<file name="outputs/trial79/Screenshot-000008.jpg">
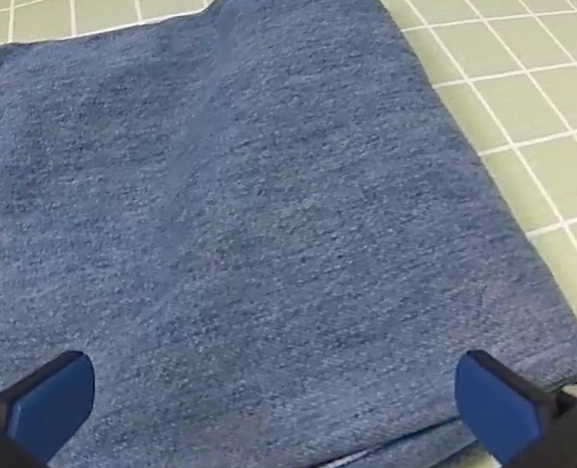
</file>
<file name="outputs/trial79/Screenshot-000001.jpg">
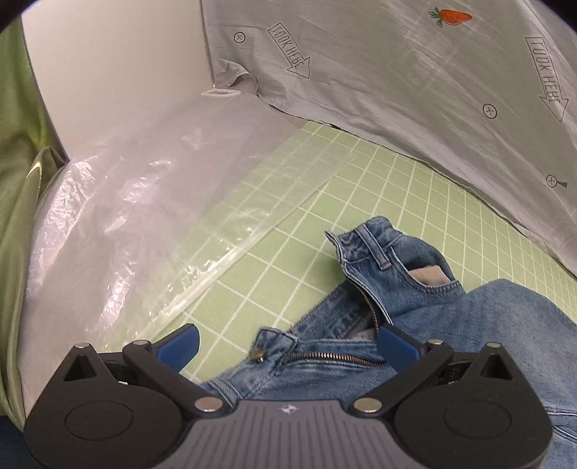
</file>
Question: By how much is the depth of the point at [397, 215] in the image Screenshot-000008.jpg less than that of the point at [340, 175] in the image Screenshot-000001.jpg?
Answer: 7.5 inches.

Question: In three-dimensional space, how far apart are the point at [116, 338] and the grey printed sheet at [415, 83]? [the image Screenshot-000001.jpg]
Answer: 22.6 inches.

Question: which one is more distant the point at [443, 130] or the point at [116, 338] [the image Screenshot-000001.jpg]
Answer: The point at [443, 130].

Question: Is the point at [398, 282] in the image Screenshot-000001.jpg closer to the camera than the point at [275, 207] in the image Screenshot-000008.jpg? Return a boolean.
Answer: False

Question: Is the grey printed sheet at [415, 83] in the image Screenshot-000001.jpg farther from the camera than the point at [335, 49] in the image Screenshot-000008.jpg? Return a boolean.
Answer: True

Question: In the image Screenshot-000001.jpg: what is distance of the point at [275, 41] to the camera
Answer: 16.3 inches.

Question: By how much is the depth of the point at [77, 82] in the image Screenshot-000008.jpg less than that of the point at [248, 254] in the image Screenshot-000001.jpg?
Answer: 2.0 inches.

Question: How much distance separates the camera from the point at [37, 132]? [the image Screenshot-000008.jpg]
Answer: 9.3 inches.

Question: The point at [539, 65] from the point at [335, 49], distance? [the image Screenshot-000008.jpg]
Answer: 5.4 inches.

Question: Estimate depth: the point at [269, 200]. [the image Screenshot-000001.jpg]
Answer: 13.7 inches.

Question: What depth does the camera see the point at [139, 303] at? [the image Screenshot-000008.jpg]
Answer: 8.0 inches.

